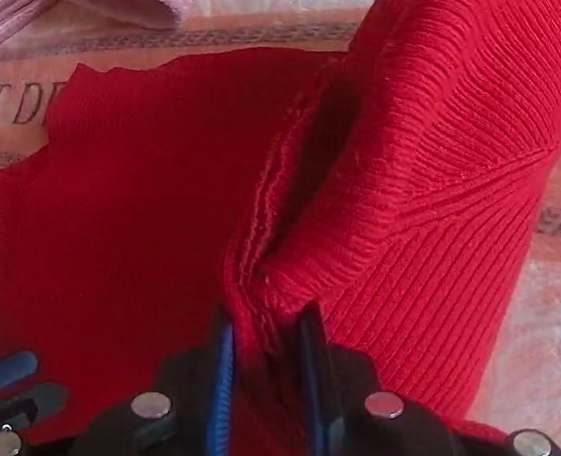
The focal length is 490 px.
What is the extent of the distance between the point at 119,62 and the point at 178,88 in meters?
0.09

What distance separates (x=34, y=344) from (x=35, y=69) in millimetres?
251

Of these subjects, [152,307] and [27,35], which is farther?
[27,35]

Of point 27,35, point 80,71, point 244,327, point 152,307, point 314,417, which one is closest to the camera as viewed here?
point 314,417

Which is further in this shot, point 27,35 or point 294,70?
point 27,35

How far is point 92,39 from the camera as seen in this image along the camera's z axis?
35.9cm

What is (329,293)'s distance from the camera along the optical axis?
12.4 centimetres

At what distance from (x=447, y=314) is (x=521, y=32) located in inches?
3.37

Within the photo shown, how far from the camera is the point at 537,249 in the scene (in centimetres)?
19.8

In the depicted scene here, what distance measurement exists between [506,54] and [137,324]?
214 millimetres

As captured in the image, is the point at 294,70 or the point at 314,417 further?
the point at 294,70

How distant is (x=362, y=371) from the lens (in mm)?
91

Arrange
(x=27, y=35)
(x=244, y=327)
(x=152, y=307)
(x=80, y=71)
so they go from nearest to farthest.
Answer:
(x=244, y=327) < (x=152, y=307) < (x=80, y=71) < (x=27, y=35)

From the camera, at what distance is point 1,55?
0.41 metres

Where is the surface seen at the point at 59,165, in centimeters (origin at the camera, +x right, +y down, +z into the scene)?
(-15.2, -4.1, 30.7)

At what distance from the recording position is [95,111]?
0.30 meters

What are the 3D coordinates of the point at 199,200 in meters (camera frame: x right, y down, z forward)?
(-0.043, -0.014, 0.254)

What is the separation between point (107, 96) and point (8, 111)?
0.496 feet

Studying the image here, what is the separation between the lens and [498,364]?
19.2cm

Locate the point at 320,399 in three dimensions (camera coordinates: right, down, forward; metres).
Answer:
(0.007, 0.031, 0.083)

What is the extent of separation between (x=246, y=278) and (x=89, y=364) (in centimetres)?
17.5

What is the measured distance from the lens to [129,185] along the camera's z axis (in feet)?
0.91

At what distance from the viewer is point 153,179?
0.27 m
